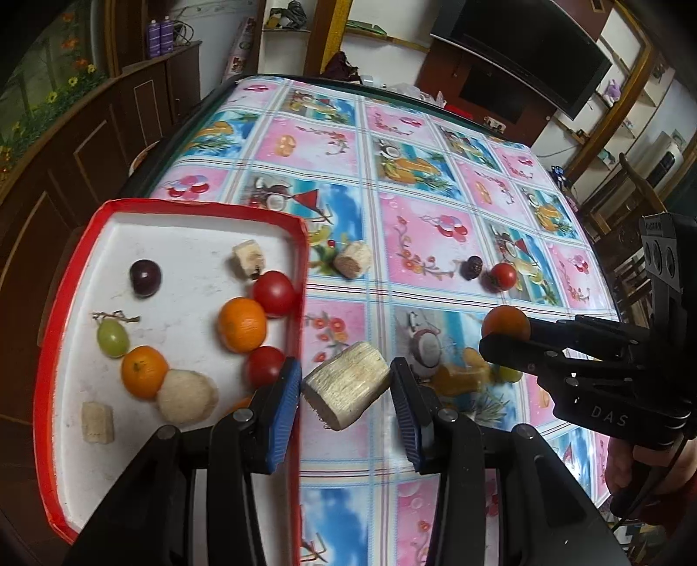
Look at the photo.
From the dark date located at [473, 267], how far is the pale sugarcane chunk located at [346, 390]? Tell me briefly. 201 mm or so.
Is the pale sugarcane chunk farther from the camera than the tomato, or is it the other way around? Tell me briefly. The tomato.
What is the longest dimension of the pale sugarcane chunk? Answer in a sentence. That's around 38 mm.
